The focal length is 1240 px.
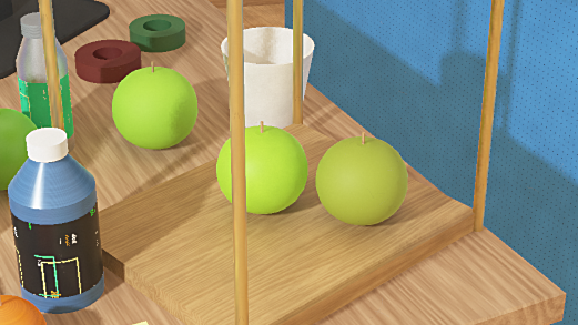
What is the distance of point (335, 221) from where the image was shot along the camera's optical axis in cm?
104.0

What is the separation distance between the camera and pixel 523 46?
1561 millimetres

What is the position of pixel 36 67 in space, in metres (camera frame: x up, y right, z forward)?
(0.087, -0.229, 1.118)

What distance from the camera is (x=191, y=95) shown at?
1158mm

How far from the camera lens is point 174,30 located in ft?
4.50

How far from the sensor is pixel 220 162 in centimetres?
102.8

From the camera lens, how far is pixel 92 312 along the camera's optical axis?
95.8 centimetres

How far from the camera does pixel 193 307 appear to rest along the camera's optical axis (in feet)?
3.07

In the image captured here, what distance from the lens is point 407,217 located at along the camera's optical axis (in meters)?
1.04

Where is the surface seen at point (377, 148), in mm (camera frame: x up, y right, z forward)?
(12, 71, 1009)

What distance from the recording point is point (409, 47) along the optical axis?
1.80 m
